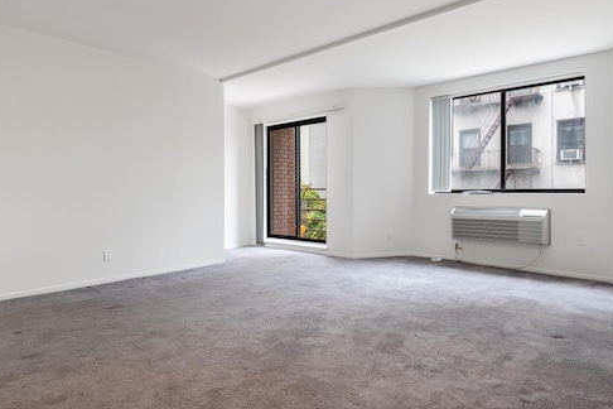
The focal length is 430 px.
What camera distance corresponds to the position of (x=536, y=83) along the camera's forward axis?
5253 mm

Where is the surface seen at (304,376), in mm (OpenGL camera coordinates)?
(-11, -921, -2334)

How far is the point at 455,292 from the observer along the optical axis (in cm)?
424

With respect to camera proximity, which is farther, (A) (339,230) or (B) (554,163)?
(A) (339,230)

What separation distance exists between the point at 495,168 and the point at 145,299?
15.2 ft

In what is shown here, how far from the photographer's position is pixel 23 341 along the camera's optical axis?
2897mm

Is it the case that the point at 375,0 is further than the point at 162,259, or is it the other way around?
the point at 162,259

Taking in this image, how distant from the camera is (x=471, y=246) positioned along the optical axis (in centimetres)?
586

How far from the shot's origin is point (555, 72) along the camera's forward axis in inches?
197

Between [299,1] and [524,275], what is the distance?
396 centimetres

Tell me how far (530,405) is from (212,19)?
3.66 metres

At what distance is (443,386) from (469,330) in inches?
39.6

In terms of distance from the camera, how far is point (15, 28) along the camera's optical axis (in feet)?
12.9

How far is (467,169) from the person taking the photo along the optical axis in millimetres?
6082

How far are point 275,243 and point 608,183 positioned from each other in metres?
4.87

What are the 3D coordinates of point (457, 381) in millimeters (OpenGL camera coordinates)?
(788, -924, -2280)

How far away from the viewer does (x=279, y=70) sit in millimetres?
5341

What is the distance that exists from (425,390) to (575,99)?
4.53m

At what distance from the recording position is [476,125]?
19.6ft

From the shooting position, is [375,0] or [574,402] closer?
[574,402]

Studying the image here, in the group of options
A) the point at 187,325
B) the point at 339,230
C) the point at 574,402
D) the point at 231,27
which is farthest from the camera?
the point at 339,230

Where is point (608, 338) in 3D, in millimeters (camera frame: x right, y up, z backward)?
(2052, -908, -2952)

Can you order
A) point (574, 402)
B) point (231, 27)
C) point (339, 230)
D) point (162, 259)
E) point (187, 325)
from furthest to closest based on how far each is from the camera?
point (339, 230)
point (162, 259)
point (231, 27)
point (187, 325)
point (574, 402)
